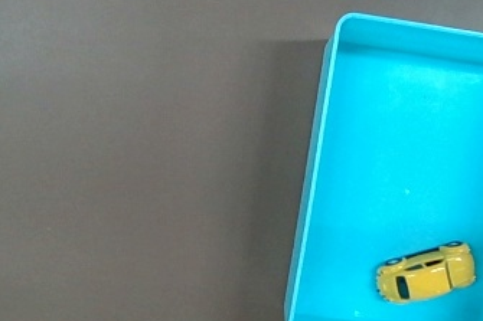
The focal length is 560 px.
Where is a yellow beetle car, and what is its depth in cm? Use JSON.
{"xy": [426, 274], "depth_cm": 57.5}
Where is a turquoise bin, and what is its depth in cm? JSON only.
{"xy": [449, 130], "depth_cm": 59.6}
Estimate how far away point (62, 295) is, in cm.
60.7
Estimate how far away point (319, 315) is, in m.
0.618
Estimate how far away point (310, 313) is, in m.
0.618
